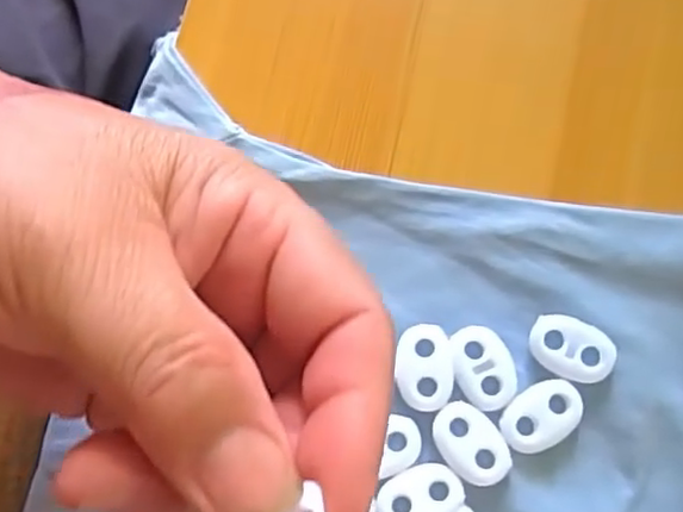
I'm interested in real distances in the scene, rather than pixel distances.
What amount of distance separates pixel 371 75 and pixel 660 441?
234 millimetres

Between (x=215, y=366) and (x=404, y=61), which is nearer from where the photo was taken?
(x=215, y=366)

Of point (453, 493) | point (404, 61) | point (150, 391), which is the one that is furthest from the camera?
point (404, 61)

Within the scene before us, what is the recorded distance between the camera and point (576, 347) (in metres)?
0.195

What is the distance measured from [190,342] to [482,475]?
9.6cm

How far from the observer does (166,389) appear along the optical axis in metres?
0.125

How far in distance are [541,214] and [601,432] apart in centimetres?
6.0

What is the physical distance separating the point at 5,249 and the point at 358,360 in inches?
2.49

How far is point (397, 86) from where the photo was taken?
0.368 m

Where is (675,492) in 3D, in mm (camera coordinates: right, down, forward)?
(85, 60, 190)

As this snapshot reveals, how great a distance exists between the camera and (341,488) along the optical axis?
0.132 meters

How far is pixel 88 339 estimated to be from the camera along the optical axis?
12.6 cm

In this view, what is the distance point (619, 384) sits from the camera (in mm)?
195

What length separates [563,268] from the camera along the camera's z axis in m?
0.202

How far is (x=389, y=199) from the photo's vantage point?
210mm

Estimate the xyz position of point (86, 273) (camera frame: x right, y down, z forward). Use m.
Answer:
(-0.042, 0.003, 0.128)

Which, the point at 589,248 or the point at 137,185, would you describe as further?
the point at 589,248

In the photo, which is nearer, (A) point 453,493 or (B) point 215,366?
(B) point 215,366

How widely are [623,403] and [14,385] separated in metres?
0.147

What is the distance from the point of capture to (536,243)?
0.667ft

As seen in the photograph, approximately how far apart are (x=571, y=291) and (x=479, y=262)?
0.026m

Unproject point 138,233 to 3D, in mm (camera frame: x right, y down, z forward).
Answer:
(-36, -4, 137)

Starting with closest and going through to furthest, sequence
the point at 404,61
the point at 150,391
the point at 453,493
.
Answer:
1. the point at 150,391
2. the point at 453,493
3. the point at 404,61
